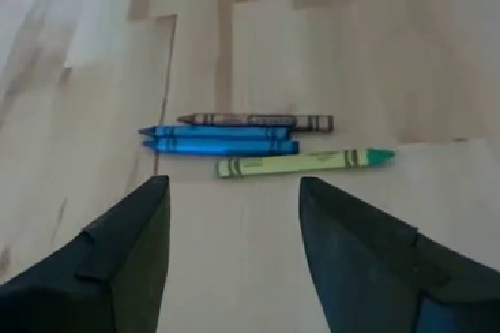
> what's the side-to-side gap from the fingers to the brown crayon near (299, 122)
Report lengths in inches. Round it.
Right: 2 in.
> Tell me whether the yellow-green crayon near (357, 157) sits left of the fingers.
No.
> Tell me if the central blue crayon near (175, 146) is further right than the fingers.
No.
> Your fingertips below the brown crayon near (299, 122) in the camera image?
Yes.
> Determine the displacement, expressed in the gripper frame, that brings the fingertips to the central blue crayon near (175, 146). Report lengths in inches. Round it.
Left: 1 in, down: 2 in and forward: 5 in.
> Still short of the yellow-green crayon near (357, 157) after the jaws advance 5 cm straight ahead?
Yes.
